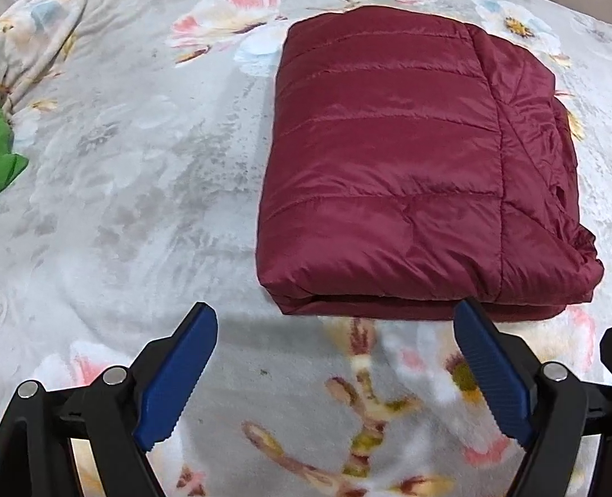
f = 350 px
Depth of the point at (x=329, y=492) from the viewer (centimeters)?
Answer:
16.9
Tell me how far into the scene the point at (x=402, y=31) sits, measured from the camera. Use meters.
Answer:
0.265
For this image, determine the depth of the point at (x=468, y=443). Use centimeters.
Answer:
17.5
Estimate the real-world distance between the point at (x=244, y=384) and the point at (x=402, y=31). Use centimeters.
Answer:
31.7
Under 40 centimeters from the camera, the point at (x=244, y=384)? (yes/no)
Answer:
yes
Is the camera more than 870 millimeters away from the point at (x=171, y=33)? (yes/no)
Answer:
no
